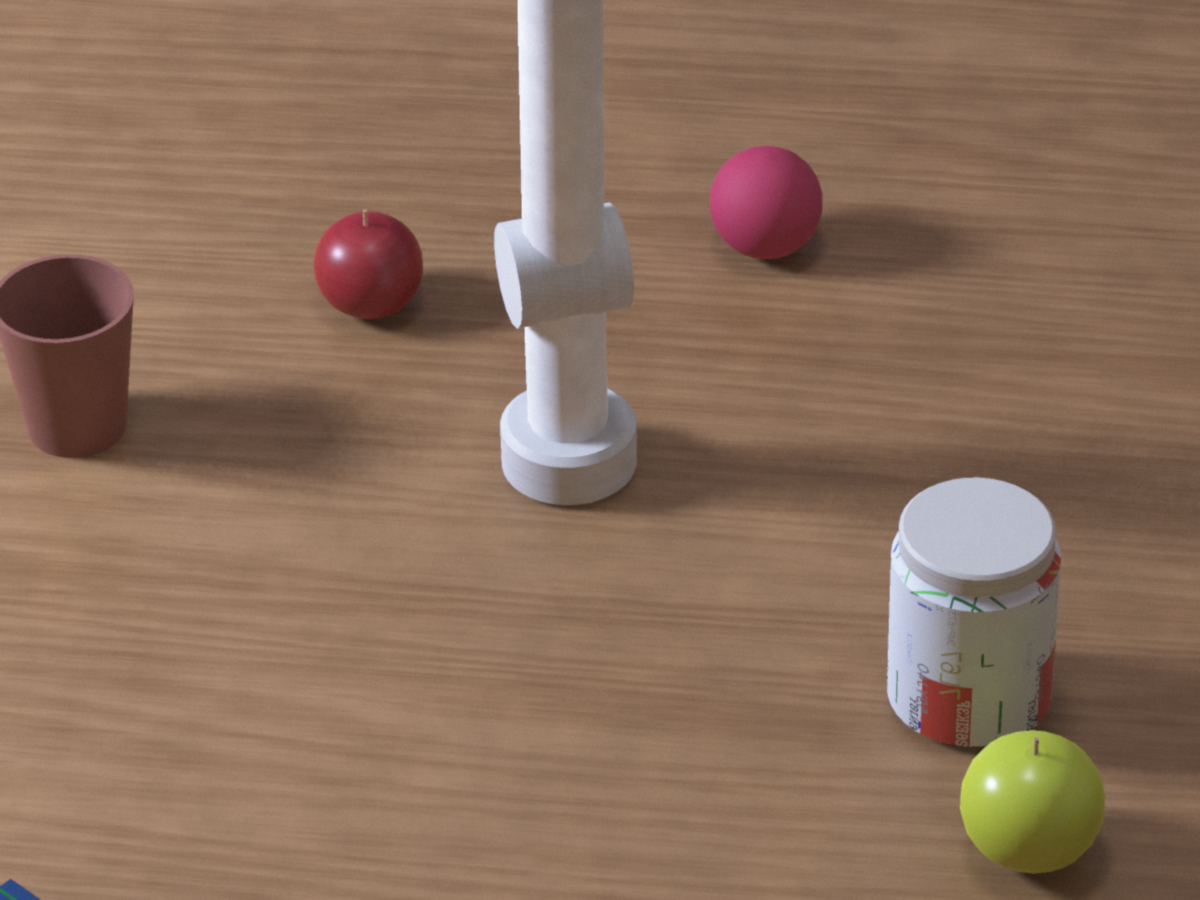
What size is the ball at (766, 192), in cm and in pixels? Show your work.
Real size ≈ 6.5 cm
Opposite edges: (766, 146), (766, 258)
Apparent size = 258 - 146 = 112 px
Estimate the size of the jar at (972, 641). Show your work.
Real size ≈ 13.9 cm
Opposite edges: (969, 746), (979, 478)
Apparent size = sqrt((979 - 969)^2 + (746 - 478)^2) = 268 px
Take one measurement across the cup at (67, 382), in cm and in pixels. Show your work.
Real size ≈ 11.4 cm
Opposite edges: (67, 254), (67, 457)
Apparent size = 457 - 254 = 203 px
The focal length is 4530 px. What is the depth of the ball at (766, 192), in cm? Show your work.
Distance = focal length * real size / apparent size = 4530 * 6.5 / 112 = 262.9 cm
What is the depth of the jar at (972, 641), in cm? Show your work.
Distance = focal length * real size / apparent size = 4530 * 13.9 / 268 = 235.0 cm
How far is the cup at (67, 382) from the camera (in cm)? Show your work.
Distance = focal length * real size / apparent size = 4530 * 11.4 / 203 = 254.4 cm
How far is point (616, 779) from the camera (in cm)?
234.2
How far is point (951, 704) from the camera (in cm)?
233.1
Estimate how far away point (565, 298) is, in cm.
242.1
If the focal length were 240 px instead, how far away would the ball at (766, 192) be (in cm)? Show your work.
Distance = focal length * real size / apparent size = 240 * 6.5 / 112 = 13.9 cm
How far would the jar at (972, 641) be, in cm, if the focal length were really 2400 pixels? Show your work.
Distance = focal length * real size / apparent size = 2400 * 13.9 / 268 = 124.5 cm
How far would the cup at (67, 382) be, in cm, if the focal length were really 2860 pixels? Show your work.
Distance = focal length * real size / apparent size = 2860 * 11.4 / 203 = 160.6 cm
